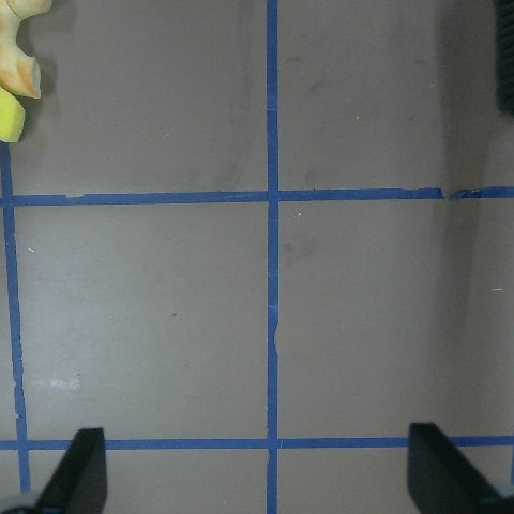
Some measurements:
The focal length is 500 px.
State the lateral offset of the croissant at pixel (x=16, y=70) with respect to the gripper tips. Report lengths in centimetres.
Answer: Left 18.2 cm.
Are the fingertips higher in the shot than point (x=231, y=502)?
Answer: Yes.
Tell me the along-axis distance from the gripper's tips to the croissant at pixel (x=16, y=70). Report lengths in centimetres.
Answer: ~27.5 cm.
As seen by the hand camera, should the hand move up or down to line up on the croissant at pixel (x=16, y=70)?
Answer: Up.
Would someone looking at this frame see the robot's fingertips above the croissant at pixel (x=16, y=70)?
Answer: No.
